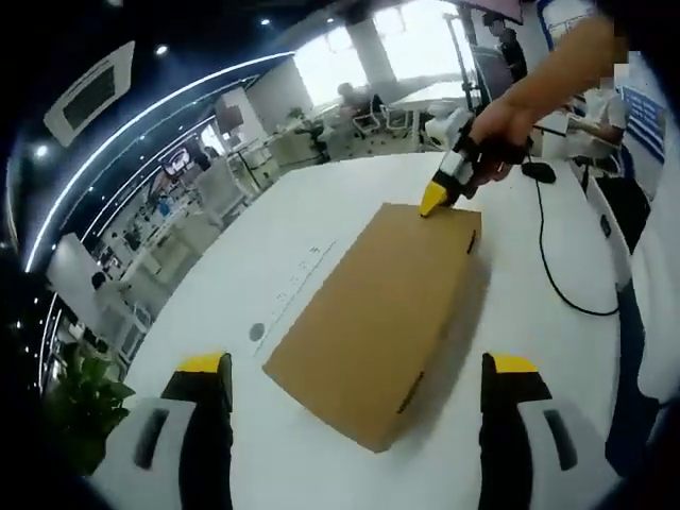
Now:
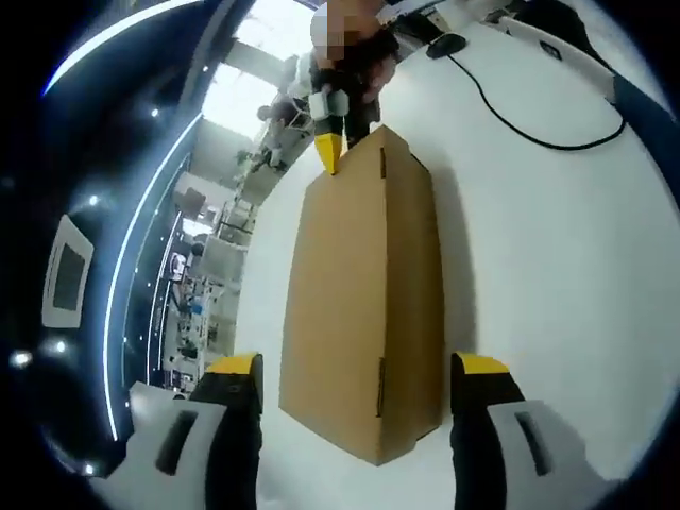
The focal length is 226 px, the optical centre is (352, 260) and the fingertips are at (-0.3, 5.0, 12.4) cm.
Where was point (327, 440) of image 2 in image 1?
[319, 418]
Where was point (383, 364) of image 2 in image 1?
[421, 377]
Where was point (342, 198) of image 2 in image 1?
[421, 240]
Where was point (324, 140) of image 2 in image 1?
[437, 189]
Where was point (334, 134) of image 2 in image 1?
[445, 190]
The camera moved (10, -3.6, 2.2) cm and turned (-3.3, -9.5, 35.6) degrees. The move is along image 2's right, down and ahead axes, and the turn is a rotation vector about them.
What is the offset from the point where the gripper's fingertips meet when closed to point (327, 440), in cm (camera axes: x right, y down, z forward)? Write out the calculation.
Same point in image 1: (319, 418)
Lens distortion: too large to triangulate
Depth by eye ≈ 13.8 cm
Right of the camera ≈ -2.0 cm
Down from the camera ≈ 14.5 cm
Offset = (right, down, depth) − fingertips = (-2.0, 14.5, 13.8) − (-0.3, 5.0, 12.4) = (-1.7, 9.5, 1.4) cm
Would closing now pinch that exact spot? no
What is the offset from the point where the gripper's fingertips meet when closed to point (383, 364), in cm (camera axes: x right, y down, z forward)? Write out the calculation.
Same point in image 1: (421, 377)
Lens distortion: too large to triangulate
Depth by eye ≈ 12.7 cm
Right of the camera ≈ 1.9 cm
Down from the camera ≈ 6.4 cm
Offset = (right, down, depth) − fingertips = (1.9, 6.4, 12.7) − (-0.3, 5.0, 12.4) = (2.2, 1.4, 0.3) cm
Would closing now pinch that exact spot? maybe
